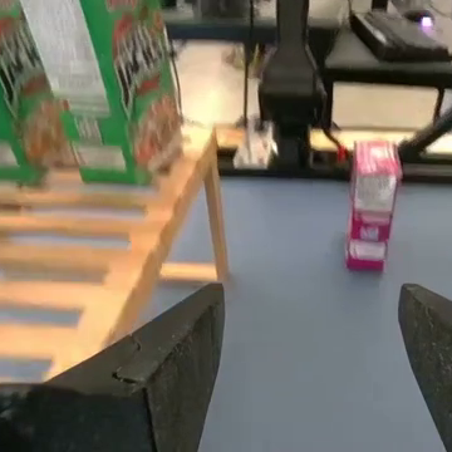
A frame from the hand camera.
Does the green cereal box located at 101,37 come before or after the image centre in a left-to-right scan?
Before
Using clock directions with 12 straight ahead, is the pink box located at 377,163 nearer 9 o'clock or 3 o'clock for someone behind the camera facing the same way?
3 o'clock
